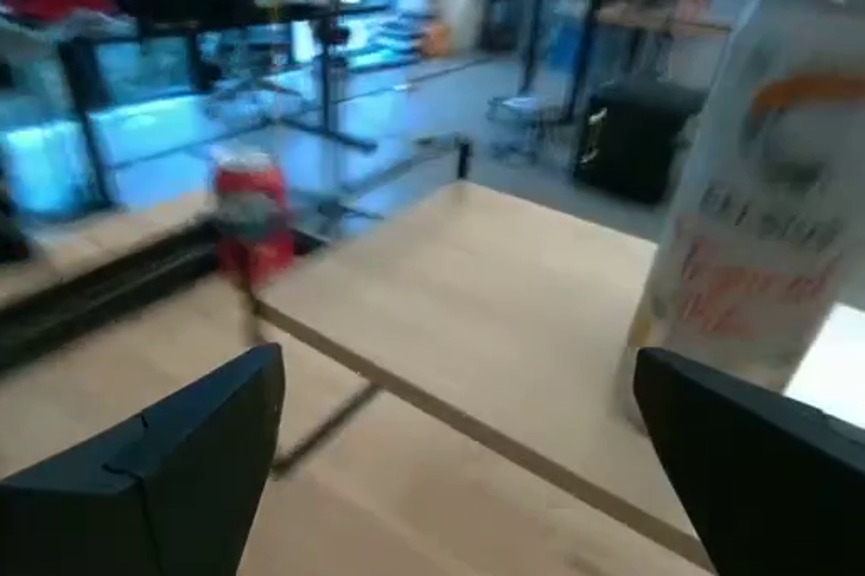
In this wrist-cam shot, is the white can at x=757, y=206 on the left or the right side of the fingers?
Right.
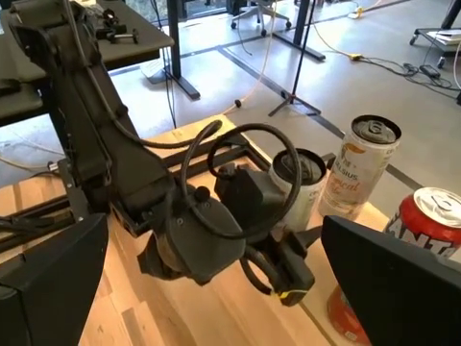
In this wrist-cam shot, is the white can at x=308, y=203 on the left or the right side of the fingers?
Right.
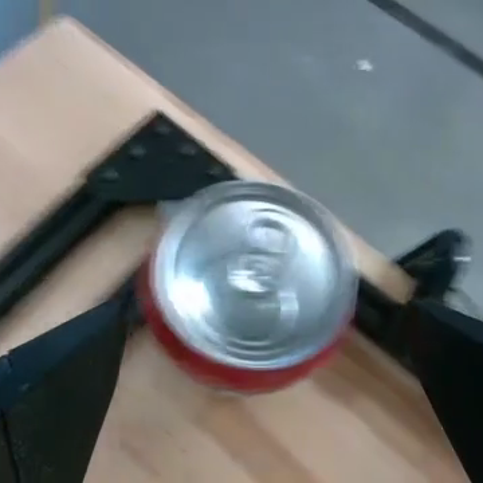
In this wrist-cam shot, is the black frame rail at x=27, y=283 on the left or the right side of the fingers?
Left.
